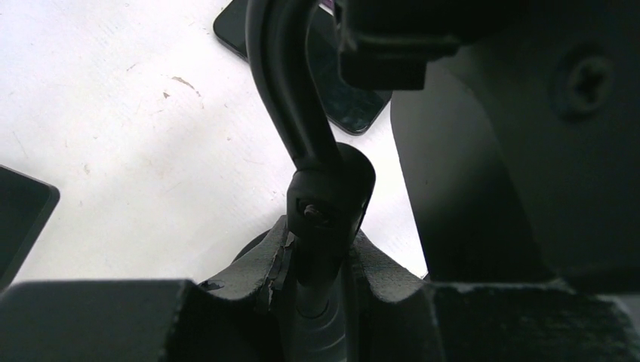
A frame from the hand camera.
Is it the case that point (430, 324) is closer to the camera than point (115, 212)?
yep
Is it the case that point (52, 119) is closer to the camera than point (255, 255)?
nope
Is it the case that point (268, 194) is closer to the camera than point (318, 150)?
nope
